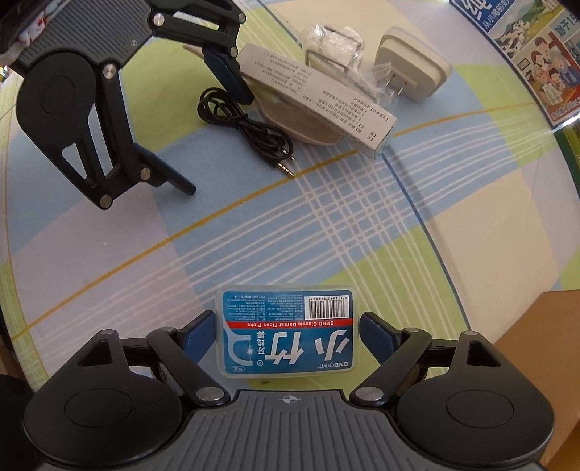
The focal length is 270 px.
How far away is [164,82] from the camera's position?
0.625 ft

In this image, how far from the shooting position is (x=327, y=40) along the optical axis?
13.8 centimetres

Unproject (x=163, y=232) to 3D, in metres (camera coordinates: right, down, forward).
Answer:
(-0.089, -0.013, 0.176)

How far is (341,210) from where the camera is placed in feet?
0.62

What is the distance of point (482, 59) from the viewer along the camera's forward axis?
23.5 cm

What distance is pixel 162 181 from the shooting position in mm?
155

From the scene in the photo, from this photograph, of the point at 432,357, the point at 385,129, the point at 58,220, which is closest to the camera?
the point at 432,357

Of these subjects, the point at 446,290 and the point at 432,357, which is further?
the point at 446,290

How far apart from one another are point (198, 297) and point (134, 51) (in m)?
0.16

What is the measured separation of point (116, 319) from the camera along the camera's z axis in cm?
16.5

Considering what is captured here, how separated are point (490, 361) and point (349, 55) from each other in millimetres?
179

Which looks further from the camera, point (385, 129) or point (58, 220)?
point (58, 220)

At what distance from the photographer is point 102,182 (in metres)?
0.12

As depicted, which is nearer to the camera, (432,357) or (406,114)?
(432,357)

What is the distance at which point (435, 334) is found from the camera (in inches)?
7.24

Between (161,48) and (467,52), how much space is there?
0.38m

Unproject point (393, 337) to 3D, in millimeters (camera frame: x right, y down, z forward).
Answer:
(40, 34, 97)

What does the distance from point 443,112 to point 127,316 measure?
32.6 cm

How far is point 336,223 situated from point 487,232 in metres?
0.15

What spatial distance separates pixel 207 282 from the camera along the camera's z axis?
175mm

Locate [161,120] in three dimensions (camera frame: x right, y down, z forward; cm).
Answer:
(-10.5, -10.7, 18.6)

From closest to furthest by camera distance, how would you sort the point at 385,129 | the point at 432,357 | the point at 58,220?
the point at 432,357
the point at 385,129
the point at 58,220

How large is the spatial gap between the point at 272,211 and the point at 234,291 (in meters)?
0.07
